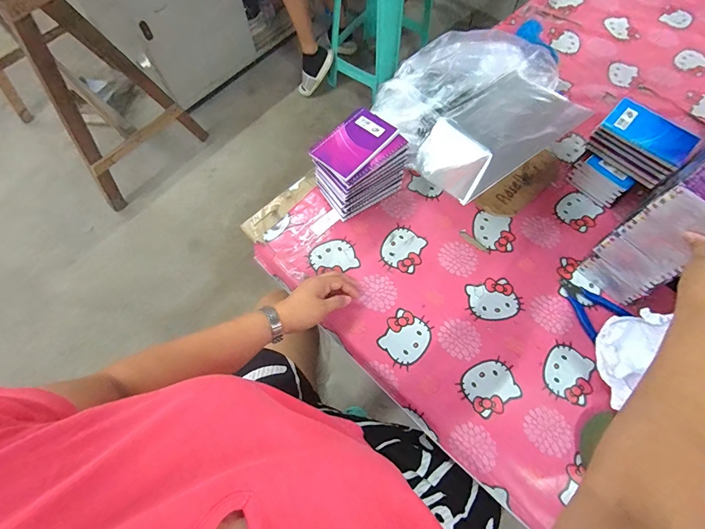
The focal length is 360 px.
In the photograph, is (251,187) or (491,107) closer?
(491,107)

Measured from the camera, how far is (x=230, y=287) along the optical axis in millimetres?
1380

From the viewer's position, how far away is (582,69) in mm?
785

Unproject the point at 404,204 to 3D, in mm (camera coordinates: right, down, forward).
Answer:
(97, -112, 669)

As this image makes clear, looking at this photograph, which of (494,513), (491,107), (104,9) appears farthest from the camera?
(104,9)

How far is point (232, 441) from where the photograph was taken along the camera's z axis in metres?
0.264

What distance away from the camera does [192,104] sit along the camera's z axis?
173.4cm

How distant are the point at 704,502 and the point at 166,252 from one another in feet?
5.036

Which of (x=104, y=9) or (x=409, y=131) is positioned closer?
(x=409, y=131)

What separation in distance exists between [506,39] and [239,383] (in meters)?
0.702

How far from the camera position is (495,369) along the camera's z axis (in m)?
0.552

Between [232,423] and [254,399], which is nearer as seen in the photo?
[232,423]

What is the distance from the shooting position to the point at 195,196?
152.8cm

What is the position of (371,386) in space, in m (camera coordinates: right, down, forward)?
(0.064, 0.410, 1.213)

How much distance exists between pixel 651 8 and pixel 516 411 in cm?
99.4

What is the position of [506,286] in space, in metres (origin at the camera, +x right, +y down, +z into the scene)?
(0.260, 0.037, 0.607)

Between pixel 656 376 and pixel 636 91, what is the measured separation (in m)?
0.692

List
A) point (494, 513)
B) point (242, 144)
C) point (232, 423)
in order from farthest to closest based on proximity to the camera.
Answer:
1. point (242, 144)
2. point (494, 513)
3. point (232, 423)

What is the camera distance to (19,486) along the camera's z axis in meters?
0.184

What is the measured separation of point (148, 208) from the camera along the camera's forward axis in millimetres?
1488

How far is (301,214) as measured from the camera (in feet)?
2.172

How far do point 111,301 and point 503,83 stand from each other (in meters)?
1.429

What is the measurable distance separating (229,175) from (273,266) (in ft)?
3.614
